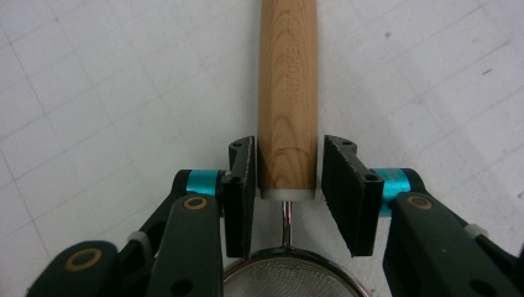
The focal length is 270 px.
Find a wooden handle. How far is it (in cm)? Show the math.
Position in the image: (288, 79)
Edge pixels: (258, 100), (316, 100)
Apparent size = 316 − 258 = 58 px
True size ≈ 2.0 cm
Distance from the camera = focal length × true size / apparent size = 270 × 2.0 / 58 = 9.3 cm
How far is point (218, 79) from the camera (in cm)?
11.7
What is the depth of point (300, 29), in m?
0.093
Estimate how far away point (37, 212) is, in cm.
11.3
